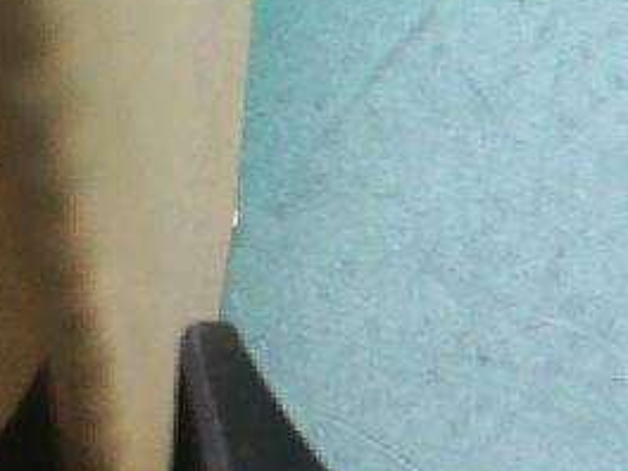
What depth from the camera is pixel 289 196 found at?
0.738 feet

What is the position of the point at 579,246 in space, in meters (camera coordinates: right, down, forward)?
(0.047, 0.001, 0.226)

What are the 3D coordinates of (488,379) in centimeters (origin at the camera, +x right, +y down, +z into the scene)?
(3.0, 2.5, 21.9)

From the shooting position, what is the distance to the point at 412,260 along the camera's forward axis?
0.223m

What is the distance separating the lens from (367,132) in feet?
0.751

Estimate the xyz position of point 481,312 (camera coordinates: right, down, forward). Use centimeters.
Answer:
(2.9, 1.3, 22.2)

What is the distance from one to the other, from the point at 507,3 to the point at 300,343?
0.079 metres

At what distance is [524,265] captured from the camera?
0.225m

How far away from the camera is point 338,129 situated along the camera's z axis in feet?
0.750

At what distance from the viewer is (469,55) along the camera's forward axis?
0.234m

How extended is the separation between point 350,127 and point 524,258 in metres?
0.039

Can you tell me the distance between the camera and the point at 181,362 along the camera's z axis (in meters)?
0.109

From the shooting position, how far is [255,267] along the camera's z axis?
221 mm

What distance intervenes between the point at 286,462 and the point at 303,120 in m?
0.140

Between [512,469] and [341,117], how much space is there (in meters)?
0.069

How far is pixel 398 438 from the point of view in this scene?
0.709ft
